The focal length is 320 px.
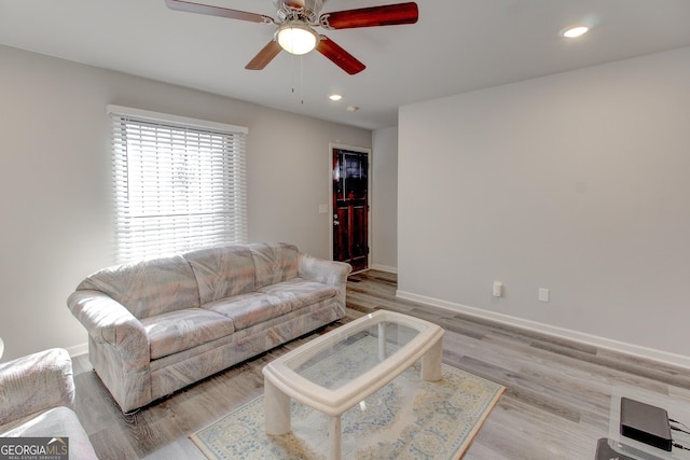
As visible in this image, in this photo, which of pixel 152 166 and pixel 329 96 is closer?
pixel 152 166

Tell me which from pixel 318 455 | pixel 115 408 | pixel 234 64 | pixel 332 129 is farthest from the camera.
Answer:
pixel 332 129

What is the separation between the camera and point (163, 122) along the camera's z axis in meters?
3.12

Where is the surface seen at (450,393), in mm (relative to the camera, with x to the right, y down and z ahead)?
(733, 1143, 2230)

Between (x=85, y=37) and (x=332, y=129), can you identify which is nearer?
(x=85, y=37)

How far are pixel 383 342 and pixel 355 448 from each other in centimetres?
69

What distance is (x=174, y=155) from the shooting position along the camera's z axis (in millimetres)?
3217

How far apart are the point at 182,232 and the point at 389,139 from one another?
3.67 meters

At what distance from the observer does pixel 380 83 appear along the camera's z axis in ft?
10.6

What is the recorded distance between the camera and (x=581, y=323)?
3.03 meters

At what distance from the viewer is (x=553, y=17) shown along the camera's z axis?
6.67 feet

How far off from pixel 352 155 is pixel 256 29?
10.9 feet

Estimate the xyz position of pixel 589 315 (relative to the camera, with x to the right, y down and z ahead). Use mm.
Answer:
(2279, 795, 2984)

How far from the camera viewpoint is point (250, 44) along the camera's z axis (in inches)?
93.5

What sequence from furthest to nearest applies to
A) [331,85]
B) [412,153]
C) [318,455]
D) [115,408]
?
[412,153]
[331,85]
[115,408]
[318,455]

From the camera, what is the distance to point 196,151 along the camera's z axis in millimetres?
3393

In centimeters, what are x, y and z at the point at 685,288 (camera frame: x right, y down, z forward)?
(273, 47, 256)

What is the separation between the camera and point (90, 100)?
274 cm

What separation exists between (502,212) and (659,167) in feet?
4.06

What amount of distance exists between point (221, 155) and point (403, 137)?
2.24 m

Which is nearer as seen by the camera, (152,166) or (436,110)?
(152,166)

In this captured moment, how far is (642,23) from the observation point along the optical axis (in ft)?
6.92

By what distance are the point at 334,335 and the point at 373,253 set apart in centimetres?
373
